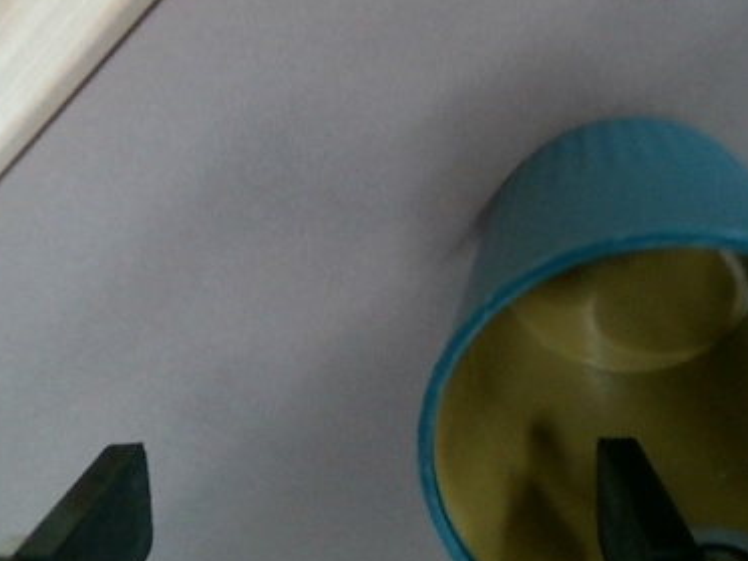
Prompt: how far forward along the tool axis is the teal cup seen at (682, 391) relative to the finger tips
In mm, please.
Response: 35 mm in the pointing direction.

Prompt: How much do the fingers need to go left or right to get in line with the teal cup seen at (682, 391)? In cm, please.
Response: Estimate: 7.7 cm to the right.

